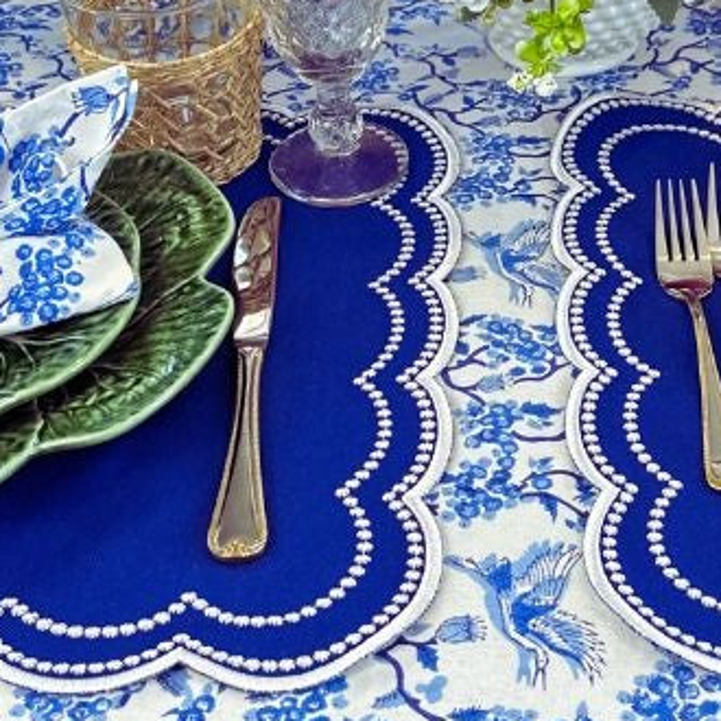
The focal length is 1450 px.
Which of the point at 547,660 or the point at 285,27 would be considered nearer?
the point at 547,660

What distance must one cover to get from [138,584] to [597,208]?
0.33 meters

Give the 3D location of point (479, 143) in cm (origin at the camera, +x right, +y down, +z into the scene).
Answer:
(7, -13, 85)

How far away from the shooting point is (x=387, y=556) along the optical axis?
62 centimetres

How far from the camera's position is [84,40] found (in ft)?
2.65

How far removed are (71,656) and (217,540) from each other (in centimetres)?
7

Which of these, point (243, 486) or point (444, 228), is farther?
point (444, 228)

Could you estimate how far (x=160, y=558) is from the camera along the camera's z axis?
0.62 m

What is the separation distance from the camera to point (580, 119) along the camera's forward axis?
2.80ft

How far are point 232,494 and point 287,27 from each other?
0.27 metres

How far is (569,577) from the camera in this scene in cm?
61

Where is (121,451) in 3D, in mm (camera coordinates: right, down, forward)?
(-105, 38, 666)

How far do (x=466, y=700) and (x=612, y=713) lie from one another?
0.18 ft

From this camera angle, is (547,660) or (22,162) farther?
(22,162)

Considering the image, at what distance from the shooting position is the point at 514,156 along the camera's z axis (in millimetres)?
832

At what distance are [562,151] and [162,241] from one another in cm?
24

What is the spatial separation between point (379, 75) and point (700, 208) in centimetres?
25

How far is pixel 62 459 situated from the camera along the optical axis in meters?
0.66

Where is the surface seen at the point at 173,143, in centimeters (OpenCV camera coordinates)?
(-10, -12, 80)

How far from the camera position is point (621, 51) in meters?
0.85

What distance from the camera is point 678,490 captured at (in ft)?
2.06
